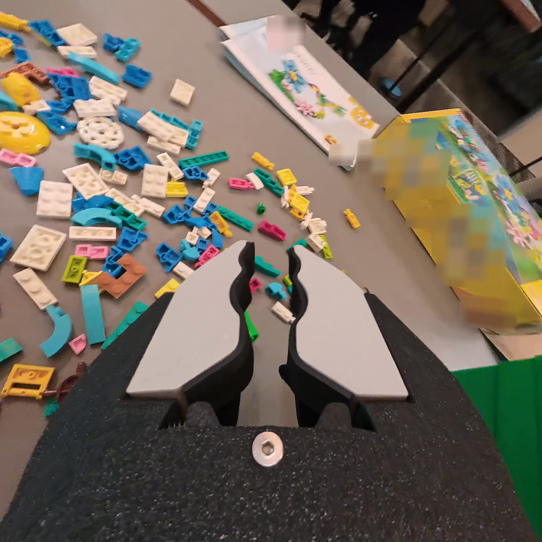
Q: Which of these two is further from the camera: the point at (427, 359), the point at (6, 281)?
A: The point at (6, 281).
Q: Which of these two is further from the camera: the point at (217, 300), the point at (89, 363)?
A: The point at (89, 363).
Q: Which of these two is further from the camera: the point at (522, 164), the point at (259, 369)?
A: The point at (522, 164).
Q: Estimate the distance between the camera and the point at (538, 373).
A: 0.191 m.
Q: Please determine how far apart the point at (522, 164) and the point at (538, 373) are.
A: 4.322 m.
